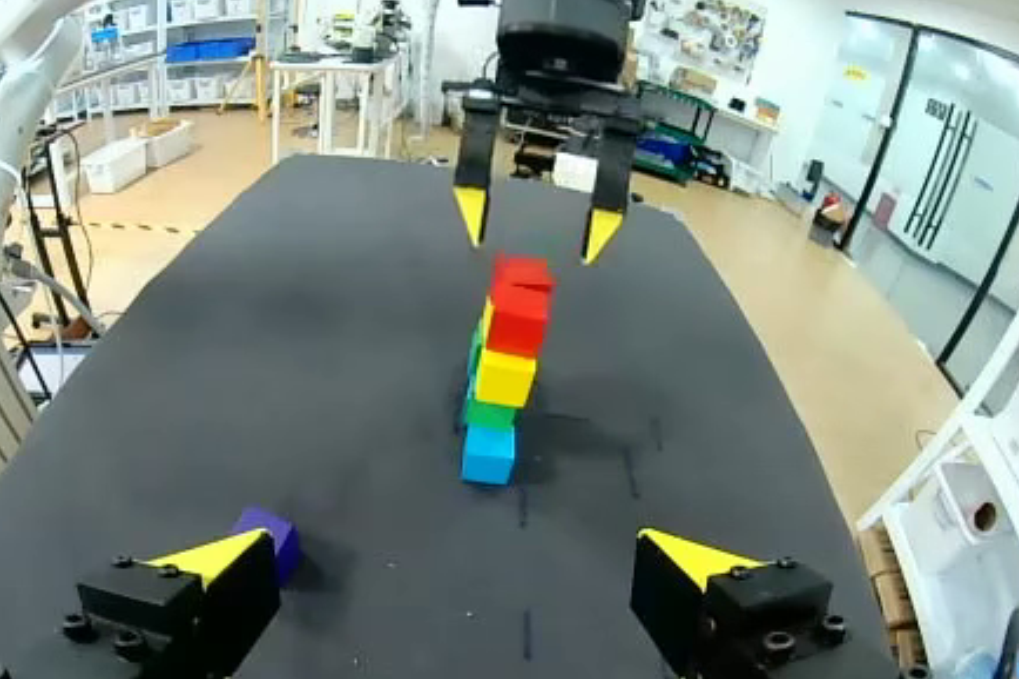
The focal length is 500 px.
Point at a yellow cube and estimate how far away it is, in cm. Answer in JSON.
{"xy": [508, 379], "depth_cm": 28.9}
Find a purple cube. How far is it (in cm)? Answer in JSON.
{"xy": [282, 527], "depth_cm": 24.1}
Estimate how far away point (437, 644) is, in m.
0.235
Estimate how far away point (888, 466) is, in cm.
149.4
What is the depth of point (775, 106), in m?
3.710
